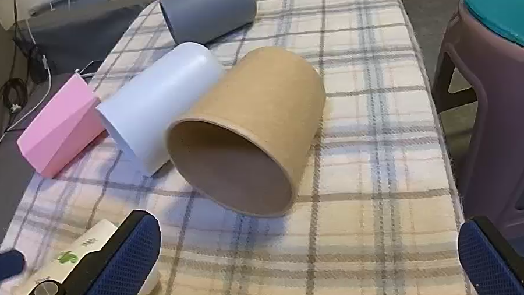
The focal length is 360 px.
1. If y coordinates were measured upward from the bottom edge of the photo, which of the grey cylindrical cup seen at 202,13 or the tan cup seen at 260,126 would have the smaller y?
the tan cup
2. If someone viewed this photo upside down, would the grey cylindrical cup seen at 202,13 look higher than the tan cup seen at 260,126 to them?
no
